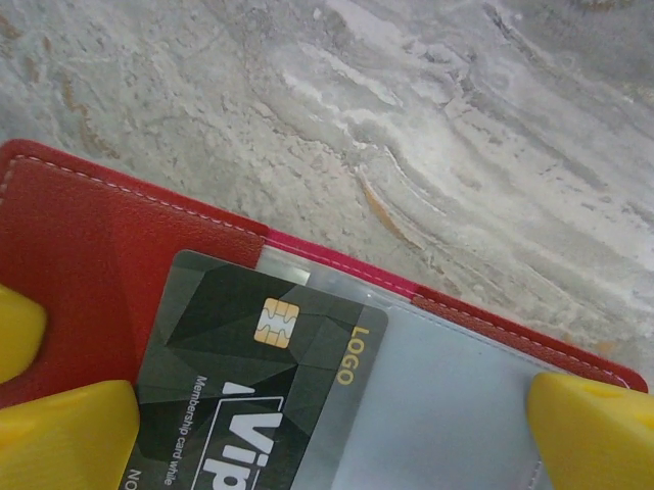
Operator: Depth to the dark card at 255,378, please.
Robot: 9.8 cm
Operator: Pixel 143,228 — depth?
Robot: 10.3 cm
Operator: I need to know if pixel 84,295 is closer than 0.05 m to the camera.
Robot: No
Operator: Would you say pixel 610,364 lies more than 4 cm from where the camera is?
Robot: Yes
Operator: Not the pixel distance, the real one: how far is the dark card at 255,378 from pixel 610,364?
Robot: 8.7 cm
